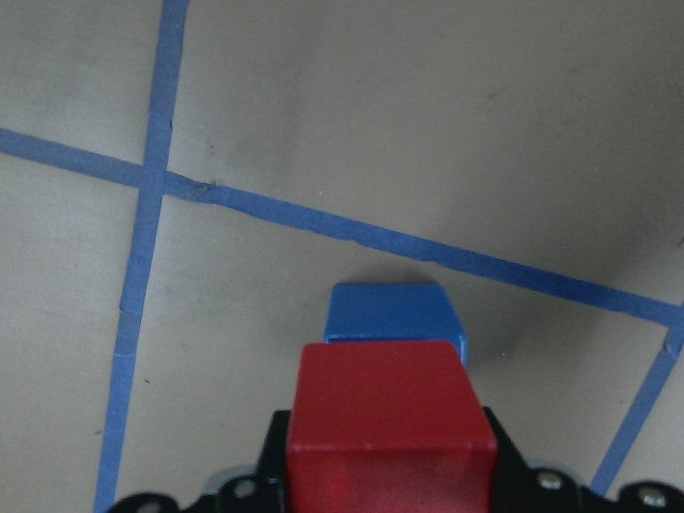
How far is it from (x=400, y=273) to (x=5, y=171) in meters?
0.171

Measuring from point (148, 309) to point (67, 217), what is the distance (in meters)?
0.052

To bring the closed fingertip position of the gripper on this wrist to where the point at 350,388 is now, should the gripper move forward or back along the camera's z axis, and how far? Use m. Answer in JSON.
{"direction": "back", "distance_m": 0.024}

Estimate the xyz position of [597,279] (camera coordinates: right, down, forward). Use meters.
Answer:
(0.110, 0.009, 0.214)

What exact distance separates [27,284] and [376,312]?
0.519 ft

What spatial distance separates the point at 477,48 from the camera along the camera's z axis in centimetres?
18.7

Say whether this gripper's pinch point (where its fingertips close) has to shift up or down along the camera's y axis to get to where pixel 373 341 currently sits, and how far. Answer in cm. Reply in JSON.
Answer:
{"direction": "up", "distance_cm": 2.9}

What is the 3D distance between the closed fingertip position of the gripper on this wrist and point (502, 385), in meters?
0.094

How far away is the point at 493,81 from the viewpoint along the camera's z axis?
0.624 ft

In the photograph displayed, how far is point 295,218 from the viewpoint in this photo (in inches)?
8.22

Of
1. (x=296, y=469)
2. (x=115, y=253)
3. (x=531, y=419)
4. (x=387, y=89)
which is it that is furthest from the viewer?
(x=531, y=419)

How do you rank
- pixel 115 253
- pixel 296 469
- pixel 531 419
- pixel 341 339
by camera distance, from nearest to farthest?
pixel 296 469, pixel 341 339, pixel 115 253, pixel 531 419

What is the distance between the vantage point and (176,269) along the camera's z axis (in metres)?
0.218

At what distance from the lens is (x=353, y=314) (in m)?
0.188

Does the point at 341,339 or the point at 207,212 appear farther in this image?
the point at 207,212

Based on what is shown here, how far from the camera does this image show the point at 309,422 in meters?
0.124

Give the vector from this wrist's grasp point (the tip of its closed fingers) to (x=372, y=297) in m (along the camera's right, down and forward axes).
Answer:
(0.000, -0.042, 0.041)

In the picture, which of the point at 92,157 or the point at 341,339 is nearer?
the point at 341,339

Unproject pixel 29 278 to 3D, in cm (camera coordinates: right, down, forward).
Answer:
(-14.0, 0.9, 22.1)

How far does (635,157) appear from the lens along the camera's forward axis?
0.197 metres

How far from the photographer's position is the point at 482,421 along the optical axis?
123mm

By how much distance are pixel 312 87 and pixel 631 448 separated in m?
0.225

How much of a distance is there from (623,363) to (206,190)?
201 millimetres

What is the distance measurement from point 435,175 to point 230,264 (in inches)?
3.74

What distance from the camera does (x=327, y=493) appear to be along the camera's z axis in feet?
0.386

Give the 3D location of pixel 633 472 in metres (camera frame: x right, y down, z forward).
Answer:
(0.143, 0.106, 0.244)
